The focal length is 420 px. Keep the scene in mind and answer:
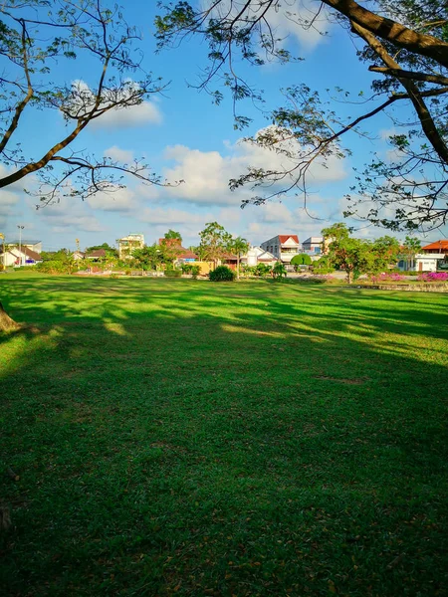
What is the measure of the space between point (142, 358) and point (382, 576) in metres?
5.97

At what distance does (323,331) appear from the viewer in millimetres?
11375

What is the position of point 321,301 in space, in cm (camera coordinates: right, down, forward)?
(466, 17, 2023)

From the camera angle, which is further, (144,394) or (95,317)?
(95,317)

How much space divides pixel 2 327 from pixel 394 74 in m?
9.29

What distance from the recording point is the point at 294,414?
16.1 ft

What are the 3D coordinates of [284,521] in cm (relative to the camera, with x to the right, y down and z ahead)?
(40, 150, 283)

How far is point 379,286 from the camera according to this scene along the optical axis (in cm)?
3356

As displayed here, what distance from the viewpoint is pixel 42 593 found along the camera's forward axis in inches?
87.8

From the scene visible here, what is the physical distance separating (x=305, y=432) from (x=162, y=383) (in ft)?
8.10

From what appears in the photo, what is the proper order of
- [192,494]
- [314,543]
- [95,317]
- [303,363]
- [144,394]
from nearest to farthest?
1. [314,543]
2. [192,494]
3. [144,394]
4. [303,363]
5. [95,317]

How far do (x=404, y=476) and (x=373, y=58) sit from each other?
19.5 ft

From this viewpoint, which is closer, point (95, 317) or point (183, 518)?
point (183, 518)

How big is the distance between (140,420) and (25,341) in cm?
542

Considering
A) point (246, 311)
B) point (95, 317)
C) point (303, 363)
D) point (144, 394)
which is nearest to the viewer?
point (144, 394)

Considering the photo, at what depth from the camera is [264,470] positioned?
3.57 meters

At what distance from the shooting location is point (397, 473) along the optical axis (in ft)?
11.6

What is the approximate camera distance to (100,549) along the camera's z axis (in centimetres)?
255

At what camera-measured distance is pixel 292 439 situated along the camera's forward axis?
4.22m

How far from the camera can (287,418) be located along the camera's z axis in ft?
15.7

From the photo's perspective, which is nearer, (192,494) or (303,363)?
(192,494)

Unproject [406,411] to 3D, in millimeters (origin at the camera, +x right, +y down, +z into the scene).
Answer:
(2197, 1359, 5066)

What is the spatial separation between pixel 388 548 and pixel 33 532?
2.23m
